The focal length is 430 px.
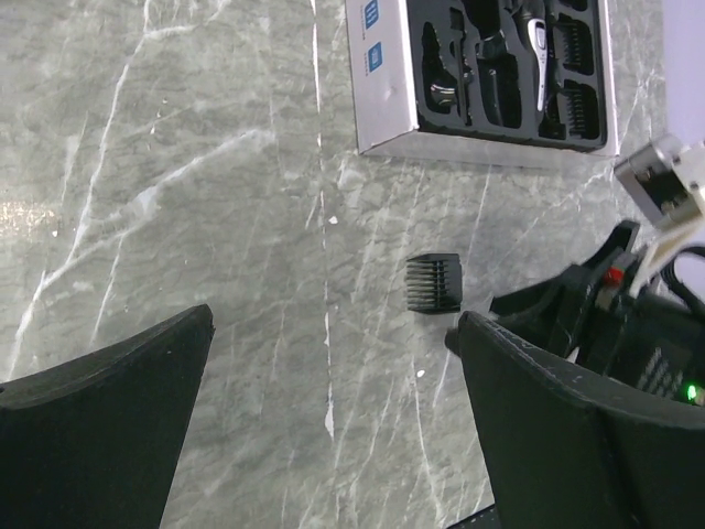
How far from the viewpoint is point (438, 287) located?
1.145ft

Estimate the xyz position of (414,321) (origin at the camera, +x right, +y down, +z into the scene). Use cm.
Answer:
(5.1, 4.3, 34.4)

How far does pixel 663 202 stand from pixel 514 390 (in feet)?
0.578

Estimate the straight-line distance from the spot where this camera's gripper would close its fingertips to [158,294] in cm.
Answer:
13.7

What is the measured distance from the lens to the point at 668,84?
0.638 meters

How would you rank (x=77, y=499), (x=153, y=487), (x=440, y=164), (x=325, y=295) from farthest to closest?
(x=440, y=164) → (x=325, y=295) → (x=153, y=487) → (x=77, y=499)

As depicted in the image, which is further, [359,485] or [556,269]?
[556,269]

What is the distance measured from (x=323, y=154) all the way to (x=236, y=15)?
0.332ft

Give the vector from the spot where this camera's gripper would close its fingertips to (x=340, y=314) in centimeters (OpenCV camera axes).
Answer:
(-0.1, 1.6, 15.7)

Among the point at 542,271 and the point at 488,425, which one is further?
the point at 542,271

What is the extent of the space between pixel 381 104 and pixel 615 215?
397 millimetres

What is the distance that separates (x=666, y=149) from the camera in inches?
8.21

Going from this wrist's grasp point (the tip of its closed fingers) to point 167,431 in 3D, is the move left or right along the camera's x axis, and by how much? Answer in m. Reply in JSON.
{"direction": "left", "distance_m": 0.043}

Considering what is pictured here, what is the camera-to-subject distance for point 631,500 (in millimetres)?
62

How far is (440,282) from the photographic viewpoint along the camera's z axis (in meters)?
0.349

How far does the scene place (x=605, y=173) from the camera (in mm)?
523

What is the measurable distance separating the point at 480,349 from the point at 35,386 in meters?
0.107

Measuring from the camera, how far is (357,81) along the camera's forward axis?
310 mm

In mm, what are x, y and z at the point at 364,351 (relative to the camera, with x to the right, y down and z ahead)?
(10, 61, 316)

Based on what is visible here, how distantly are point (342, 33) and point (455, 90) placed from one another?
0.306 ft

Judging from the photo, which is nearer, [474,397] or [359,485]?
[474,397]

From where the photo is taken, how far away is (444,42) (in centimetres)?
29.6

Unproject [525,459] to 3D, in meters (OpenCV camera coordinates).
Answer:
(0.038, 0.042, 0.093)

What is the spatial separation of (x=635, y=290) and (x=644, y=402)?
0.178 metres

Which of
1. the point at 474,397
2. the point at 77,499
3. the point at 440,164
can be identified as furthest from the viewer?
the point at 440,164

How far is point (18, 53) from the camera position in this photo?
0.683 feet

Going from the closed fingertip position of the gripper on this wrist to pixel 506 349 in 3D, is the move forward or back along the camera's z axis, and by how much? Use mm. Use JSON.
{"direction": "back", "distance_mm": 43}
